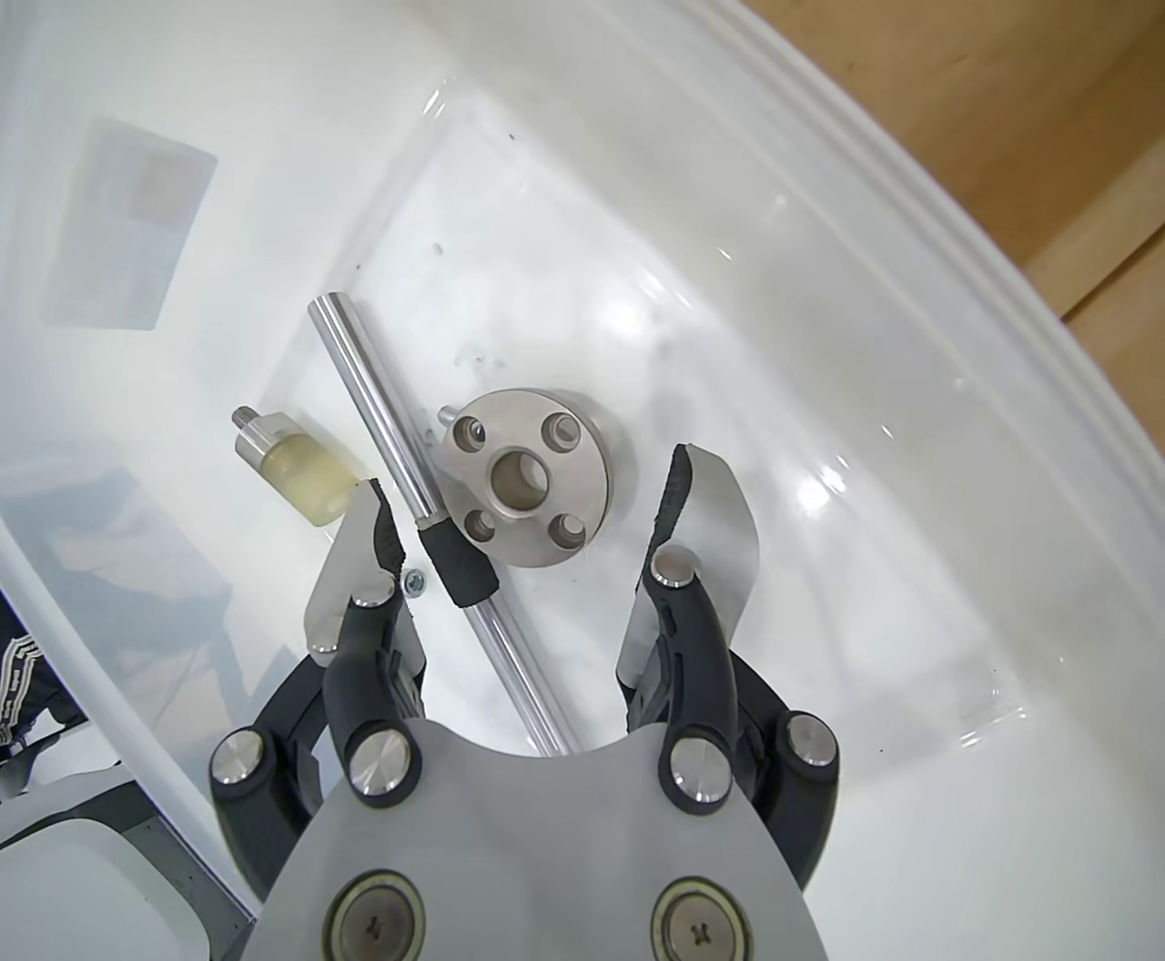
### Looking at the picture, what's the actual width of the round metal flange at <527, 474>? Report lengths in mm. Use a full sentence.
The width across the round metal flange at <527, 474> works out to 59 mm.

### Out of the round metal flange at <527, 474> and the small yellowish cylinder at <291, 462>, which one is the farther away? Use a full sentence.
Checking the round metal flange at <527, 474> against the small yellowish cylinder at <291, 462>, the farther from the camera turns out to be the small yellowish cylinder.

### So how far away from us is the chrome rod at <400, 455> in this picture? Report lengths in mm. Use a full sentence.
The distance between the camera and the chrome rod at <400, 455> comes out to 164 mm.

